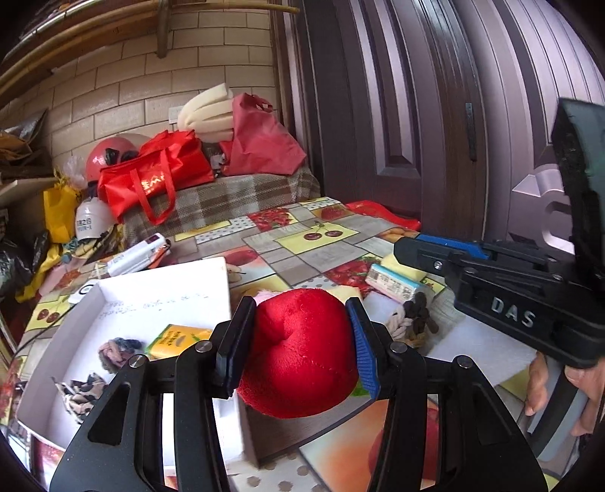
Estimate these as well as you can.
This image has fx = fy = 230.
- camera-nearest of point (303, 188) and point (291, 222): point (291, 222)
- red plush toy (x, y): (303, 352)
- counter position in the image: (303, 242)
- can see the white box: Yes.
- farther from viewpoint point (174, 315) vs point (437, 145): point (437, 145)
